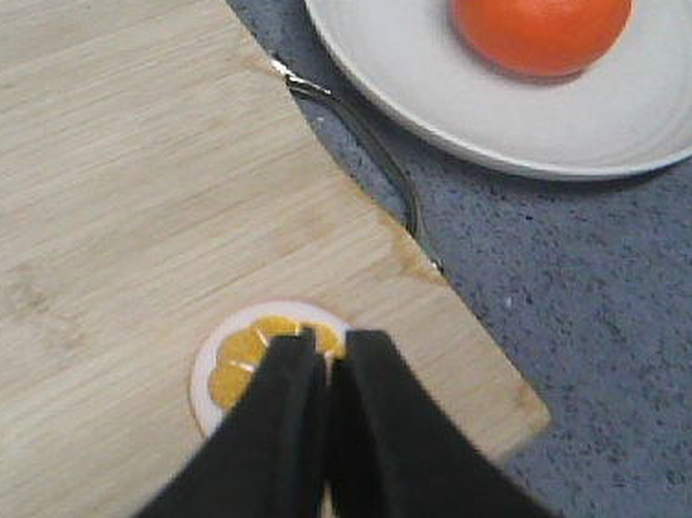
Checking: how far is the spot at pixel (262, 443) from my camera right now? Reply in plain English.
The depth is 0.092m.

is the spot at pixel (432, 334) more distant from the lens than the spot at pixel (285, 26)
No

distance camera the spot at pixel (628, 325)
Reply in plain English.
Around 0.328m.

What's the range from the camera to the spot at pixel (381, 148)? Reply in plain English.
I'd say 0.339m.

